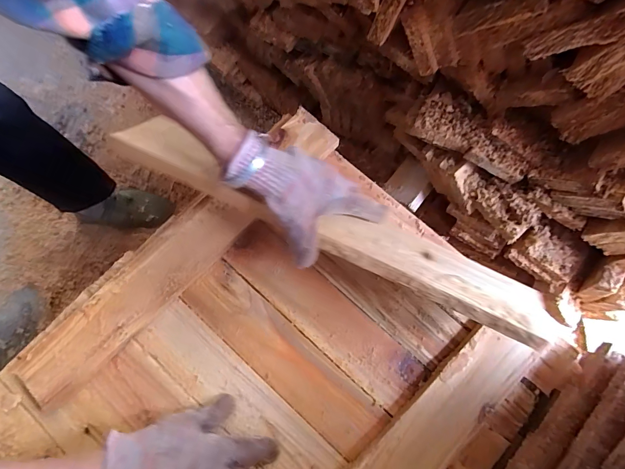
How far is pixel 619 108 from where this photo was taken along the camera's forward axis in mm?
310

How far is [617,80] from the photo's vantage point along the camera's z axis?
0.951ft

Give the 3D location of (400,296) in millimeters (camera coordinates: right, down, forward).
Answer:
(115, 82, 457)

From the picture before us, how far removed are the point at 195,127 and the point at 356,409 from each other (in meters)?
0.365

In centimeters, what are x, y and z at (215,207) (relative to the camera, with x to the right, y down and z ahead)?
(-12.9, -3.6, 46.6)

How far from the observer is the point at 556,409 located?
41.1 centimetres

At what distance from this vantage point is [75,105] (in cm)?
94.8

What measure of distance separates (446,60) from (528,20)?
0.100 metres

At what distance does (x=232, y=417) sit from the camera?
1.387 ft

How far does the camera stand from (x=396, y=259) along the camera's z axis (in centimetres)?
35.9

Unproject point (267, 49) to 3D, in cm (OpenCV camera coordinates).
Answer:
(-7.8, -32.0, 60.5)

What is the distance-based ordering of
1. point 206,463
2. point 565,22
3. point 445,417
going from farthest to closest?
point 445,417, point 206,463, point 565,22

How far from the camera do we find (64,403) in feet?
1.423

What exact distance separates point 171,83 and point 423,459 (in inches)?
18.14

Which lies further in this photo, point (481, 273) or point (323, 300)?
point (323, 300)

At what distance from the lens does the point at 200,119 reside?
0.306m

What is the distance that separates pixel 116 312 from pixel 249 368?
0.594 feet

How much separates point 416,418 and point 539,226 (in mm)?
293

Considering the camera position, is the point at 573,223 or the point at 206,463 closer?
the point at 206,463

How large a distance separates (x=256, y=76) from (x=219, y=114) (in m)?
0.445

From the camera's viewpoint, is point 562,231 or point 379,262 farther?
point 562,231

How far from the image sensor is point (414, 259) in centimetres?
36.8

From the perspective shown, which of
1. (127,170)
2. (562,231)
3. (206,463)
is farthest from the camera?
(127,170)
